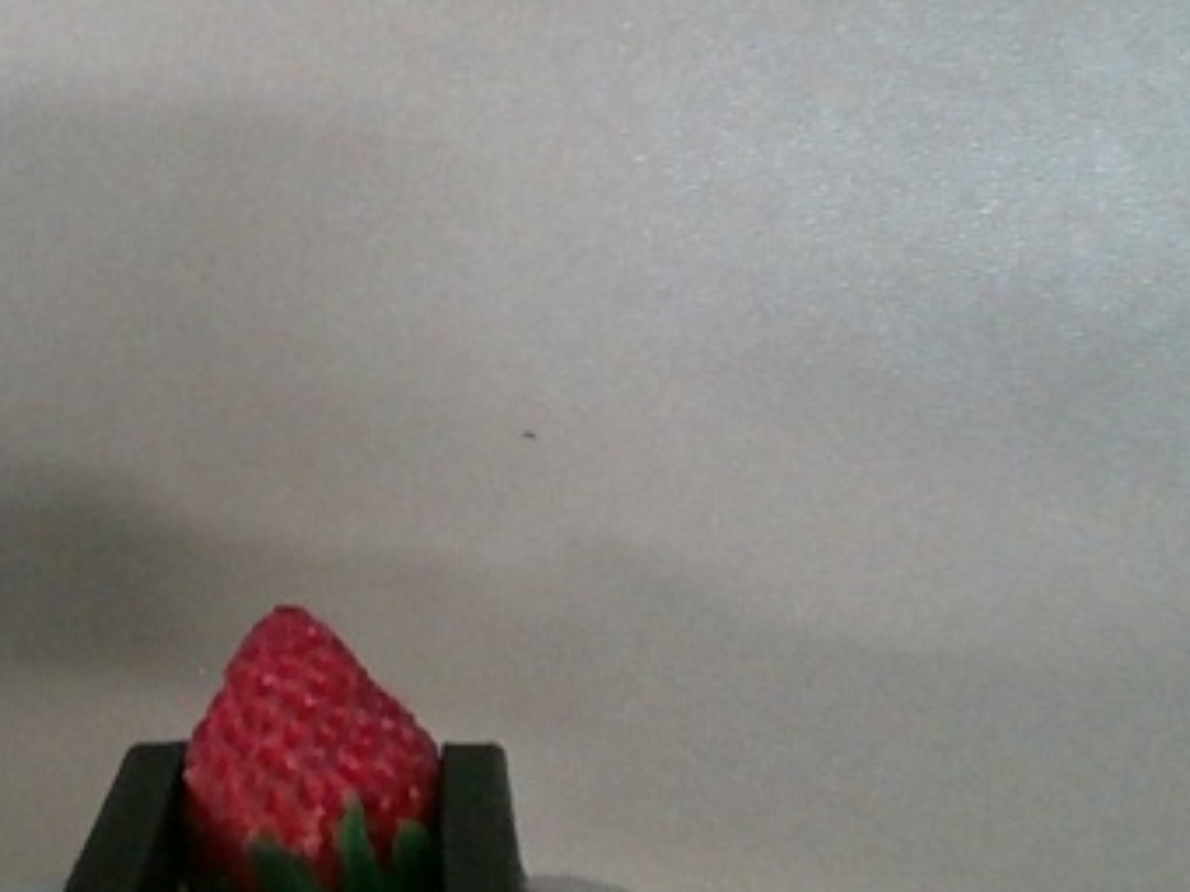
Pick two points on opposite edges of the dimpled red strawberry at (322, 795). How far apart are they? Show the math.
Actual size ≈ 2.7 cm
Endpoints: (187, 795), (435, 795)
Apparent size = 435 - 187 = 248 px
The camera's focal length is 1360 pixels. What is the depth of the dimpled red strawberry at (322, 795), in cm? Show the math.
Depth = focal length × actual size / apparent size = 1360 × 2.7 / 248 = 14.8 cm
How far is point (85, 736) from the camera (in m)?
0.24
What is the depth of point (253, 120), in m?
0.23
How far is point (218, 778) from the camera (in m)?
0.14
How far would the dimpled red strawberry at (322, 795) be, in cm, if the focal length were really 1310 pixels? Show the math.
Depth = focal length × actual size / apparent size = 1310 × 2.7 / 248 = 14.3 cm
